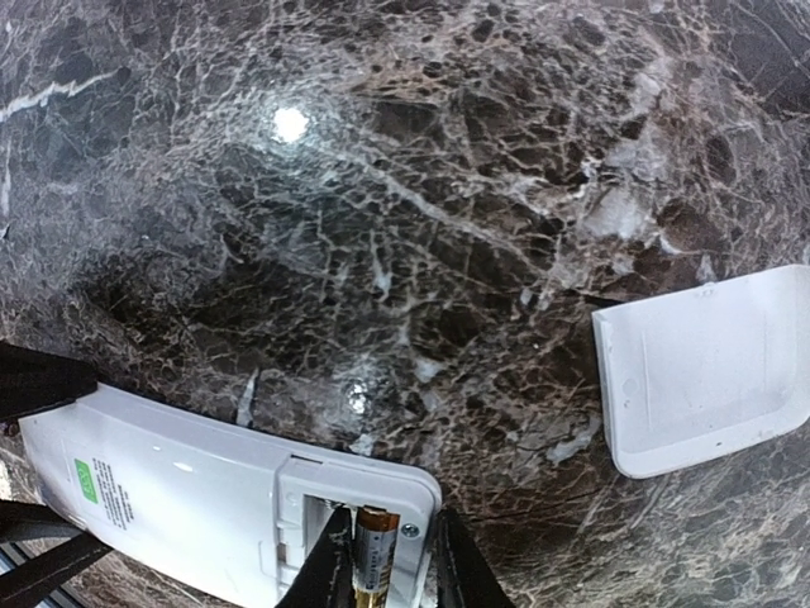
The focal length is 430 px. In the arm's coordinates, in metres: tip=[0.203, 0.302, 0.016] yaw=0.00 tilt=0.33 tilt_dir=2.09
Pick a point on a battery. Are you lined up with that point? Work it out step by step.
Battery: at (375, 526)
Where the gripper would land: (394, 525)
Gap right in the image ≈ -0.003 m
Gap up in the image ≈ 0.005 m
Image right, in the arm's axes = (cos(yaw), sin(yaw)) = (cos(0.00), sin(0.00)) = (1.000, 0.000)
Image up, in the arm's axes = (-sin(yaw), cos(yaw)) = (0.000, 1.000)
Move = gap right × image right + gap up × image up = -0.003 × (1.000, 0.000) + 0.005 × (0.000, 1.000) = (-0.003, 0.005) m
Target = tip + move = (0.203, 0.302) + (-0.003, 0.005) = (0.200, 0.307) m
Distance to move = √((-0.003)² + 0.005²) = 0.006 m
Lined up (within 0.02 m)? 0.006 < 0.02, so yes
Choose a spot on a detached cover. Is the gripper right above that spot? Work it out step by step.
Detached cover: at (704, 364)
Where the gripper would land: (394, 525)
Gap right in the image ≈ 0.067 m
Gap up in the image ≈ 0.041 m
Image right, in the arm's axes = (cos(yaw), sin(yaw)) = (cos(0.00), sin(0.00)) = (1.000, 0.000)
Image up, in the arm's axes = (-sin(yaw), cos(yaw)) = (0.000, 1.000)
Move = gap right × image right + gap up × image up = 0.067 × (1.000, 0.000) + 0.041 × (0.000, 1.000) = (0.067, 0.041) m
Target = tip + move = (0.203, 0.302) + (0.067, 0.041) = (0.270, 0.343) m
Distance to move = √(0.067² + 0.041²) = 0.079 m
Lined up (within 0.02 m)? 0.079 ≥ 0.02, so no
